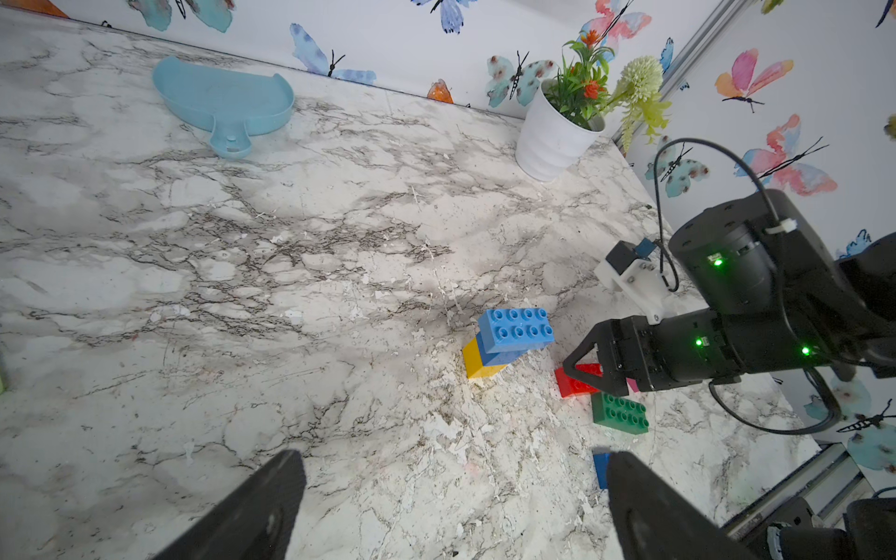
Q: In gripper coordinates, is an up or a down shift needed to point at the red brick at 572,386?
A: In the gripper frame, the vertical direction toward the red brick at 572,386 is down.
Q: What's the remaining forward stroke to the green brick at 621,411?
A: 20.0 cm.
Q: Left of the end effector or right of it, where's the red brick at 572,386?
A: I'm going with right.
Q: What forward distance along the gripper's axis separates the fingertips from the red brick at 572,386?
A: 20.9 cm more.
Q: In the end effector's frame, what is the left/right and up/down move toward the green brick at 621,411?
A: The in-plane displacement from the gripper axis to the green brick at 621,411 amounts to 19.6 cm to the right and 19.7 cm down.
